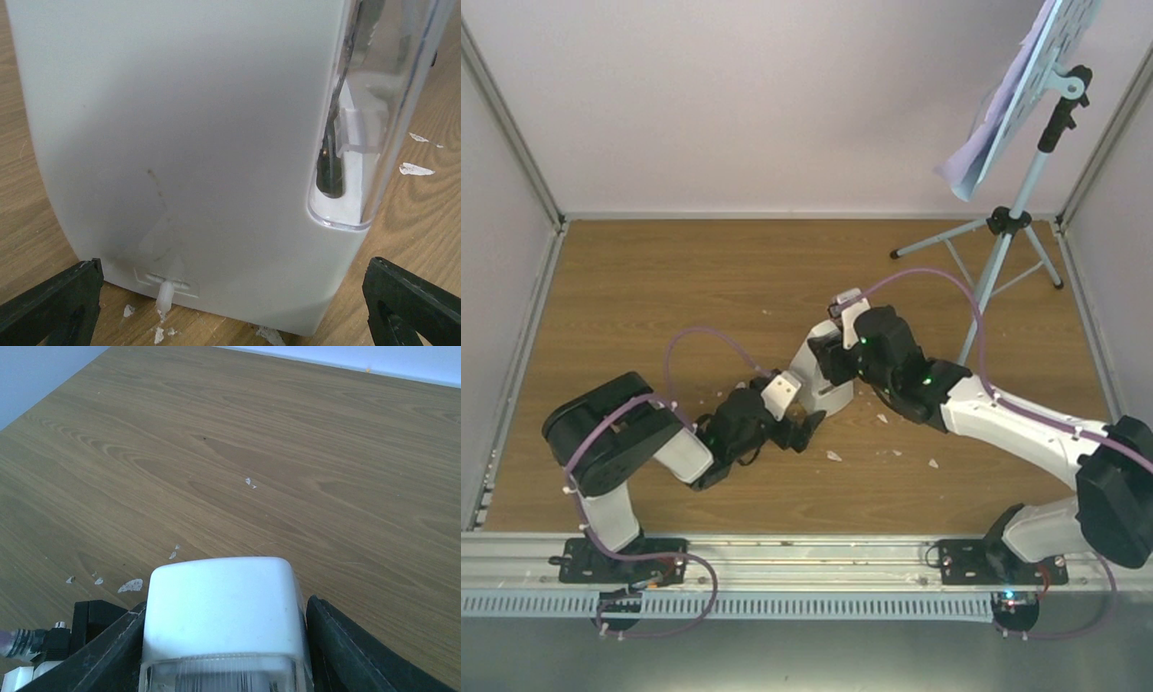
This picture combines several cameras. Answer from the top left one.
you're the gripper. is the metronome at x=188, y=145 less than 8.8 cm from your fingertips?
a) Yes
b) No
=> a
